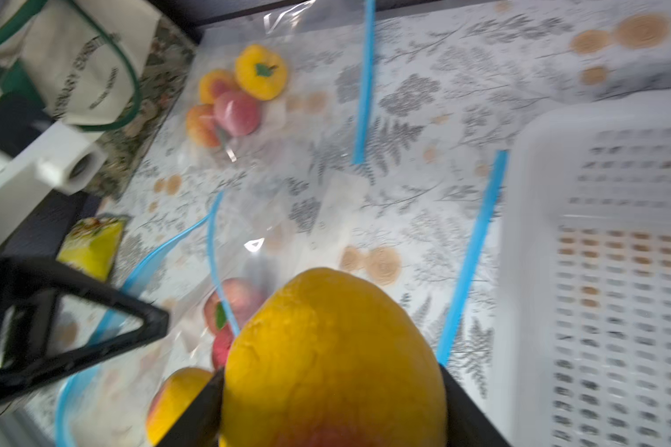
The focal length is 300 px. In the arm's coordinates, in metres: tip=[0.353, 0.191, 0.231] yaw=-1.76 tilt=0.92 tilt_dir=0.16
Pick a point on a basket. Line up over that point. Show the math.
Basket: pixel (619, 389)
Spot straight below the gripper: (329, 381)
Gap right in the image ≈ 0.138 m
Gap up in the image ≈ -0.018 m
Image right, in the arm's axes = (cos(yaw), sin(yaw)) = (cos(-1.76), sin(-1.76)) = (-0.188, -0.982)
Image up, in the arm's axes = (-sin(yaw), cos(yaw)) = (0.982, -0.188)
Move = gap right * image right + gap up * image up = 0.138 * (-0.188, -0.982) + (-0.018) * (0.982, -0.188) = (-0.044, -0.132) m
Goal = tip + move = (0.353, 0.191) + (-0.044, -0.132) = (0.309, 0.059) m
Length of the move = sqrt((-0.044)^2 + (-0.132)^2) = 0.139 m
Lined up already (within 0.02 m)? 0.139 >= 0.02, so no
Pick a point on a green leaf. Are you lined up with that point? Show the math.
Green leaf: pixel (218, 313)
Spot straight below the gripper: (329, 381)
Gap right in the image ≈ -0.223 m
Gap up in the image ≈ 0.037 m
Image right, in the arm's axes = (cos(yaw), sin(yaw)) = (cos(-1.76), sin(-1.76)) = (-0.188, -0.982)
Image up, in the arm's axes = (-sin(yaw), cos(yaw)) = (0.982, -0.188)
Move = gap right * image right + gap up * image up = -0.223 * (-0.188, -0.982) + 0.037 * (0.982, -0.188) = (0.078, 0.212) m
Goal = tip + move = (0.353, 0.191) + (0.078, 0.212) = (0.431, 0.403) m
Length of the move = sqrt(0.078^2 + 0.212^2) = 0.226 m
Lined up (within 0.02 m)? 0.226 >= 0.02, so no
